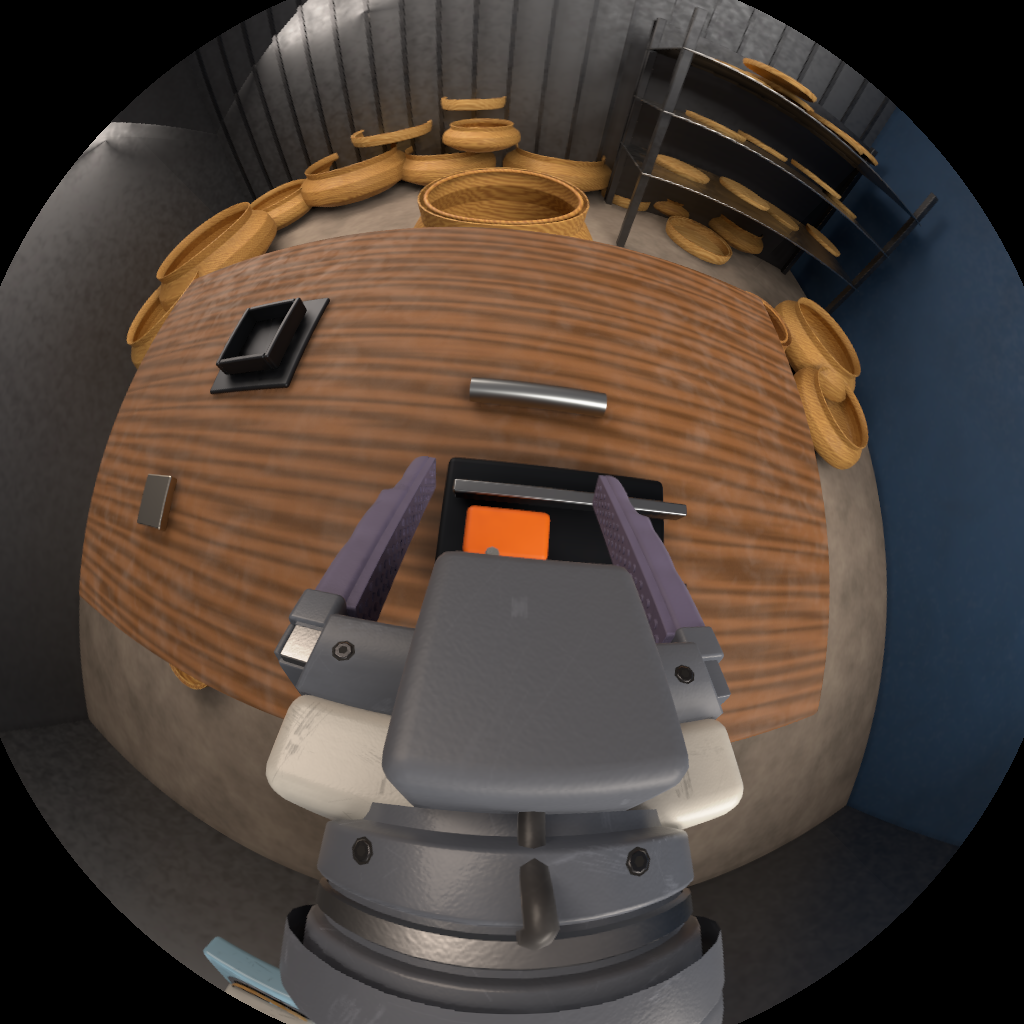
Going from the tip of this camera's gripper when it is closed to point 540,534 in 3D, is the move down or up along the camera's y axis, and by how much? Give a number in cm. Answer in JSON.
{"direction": "down", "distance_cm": 2.9}

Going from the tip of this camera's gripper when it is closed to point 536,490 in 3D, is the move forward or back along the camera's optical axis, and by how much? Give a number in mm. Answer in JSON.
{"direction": "forward", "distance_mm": 68}

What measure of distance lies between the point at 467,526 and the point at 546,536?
0.047 metres

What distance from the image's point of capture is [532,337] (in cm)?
34.5

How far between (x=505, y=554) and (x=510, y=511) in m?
0.026

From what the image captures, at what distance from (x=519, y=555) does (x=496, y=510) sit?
30 mm

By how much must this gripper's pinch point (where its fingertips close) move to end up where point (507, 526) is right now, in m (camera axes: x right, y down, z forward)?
(-0.005, 0.024, 0.028)

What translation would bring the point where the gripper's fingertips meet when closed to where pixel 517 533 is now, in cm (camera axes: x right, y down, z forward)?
(0.1, 2.8, 2.8)

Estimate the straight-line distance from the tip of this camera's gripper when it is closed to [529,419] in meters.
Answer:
0.169

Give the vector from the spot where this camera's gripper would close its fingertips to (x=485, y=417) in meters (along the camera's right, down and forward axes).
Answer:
(-0.028, -0.075, 0.149)

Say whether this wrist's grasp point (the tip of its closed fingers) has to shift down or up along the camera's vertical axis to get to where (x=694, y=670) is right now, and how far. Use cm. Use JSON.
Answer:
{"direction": "down", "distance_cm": 4.9}

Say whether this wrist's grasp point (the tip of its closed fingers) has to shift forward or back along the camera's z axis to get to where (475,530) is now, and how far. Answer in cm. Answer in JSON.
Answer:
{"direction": "forward", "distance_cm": 2.7}

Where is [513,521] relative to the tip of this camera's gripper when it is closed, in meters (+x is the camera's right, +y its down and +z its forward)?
(-0.001, 0.021, 0.029)

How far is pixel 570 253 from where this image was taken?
1.290 ft

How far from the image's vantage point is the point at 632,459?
316mm

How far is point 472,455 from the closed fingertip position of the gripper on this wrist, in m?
0.148

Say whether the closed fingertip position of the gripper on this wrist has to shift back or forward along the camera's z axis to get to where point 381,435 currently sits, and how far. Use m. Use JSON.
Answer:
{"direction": "forward", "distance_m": 0.138}

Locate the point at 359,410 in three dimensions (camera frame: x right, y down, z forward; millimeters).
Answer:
(-157, -104, 312)

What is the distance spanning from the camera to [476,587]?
0.044m

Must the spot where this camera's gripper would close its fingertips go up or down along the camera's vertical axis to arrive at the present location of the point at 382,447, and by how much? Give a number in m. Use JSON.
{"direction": "up", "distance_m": 0.046}
